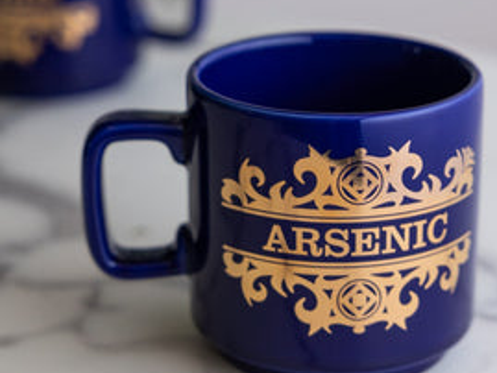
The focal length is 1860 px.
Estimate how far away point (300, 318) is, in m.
0.538
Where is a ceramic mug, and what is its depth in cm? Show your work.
Pixel: (316, 202)
Edges: (113, 113), (472, 279)
Apparent size = √((472 - 113)² + (279 - 113)²) = 396 px
Actual size ≈ 11.5 cm
Distance = focal length · actual size / apparent size = 1860 · 11.5 / 396 = 54.0 cm
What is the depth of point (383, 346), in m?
0.542
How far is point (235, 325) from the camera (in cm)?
55.0
